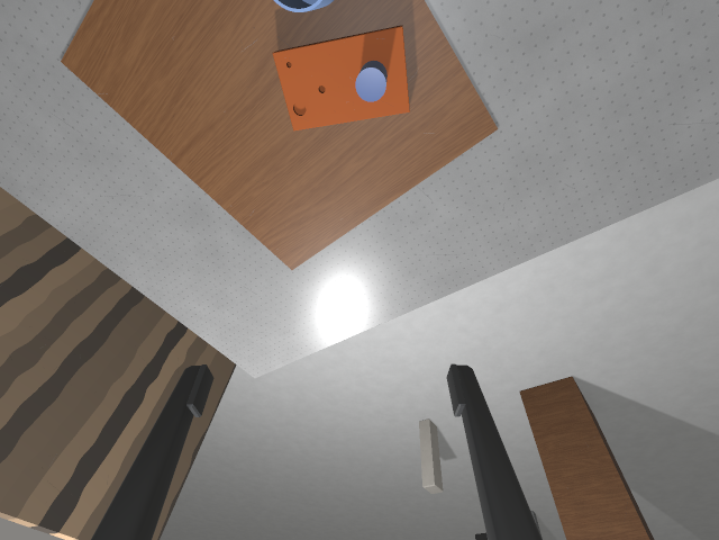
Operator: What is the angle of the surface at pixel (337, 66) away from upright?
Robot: 90°
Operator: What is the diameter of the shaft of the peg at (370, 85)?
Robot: 2 cm
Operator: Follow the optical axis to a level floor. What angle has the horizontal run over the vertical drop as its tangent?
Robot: 37°
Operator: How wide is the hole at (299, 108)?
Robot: 1 cm
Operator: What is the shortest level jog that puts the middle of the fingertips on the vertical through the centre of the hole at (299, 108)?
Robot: 7 cm
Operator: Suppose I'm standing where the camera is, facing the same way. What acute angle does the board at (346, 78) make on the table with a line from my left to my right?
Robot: 10°
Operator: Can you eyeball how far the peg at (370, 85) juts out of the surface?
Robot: 4 cm
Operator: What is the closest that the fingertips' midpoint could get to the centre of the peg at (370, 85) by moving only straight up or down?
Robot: 5 cm
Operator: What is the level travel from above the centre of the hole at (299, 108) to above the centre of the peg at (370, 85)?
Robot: 7 cm
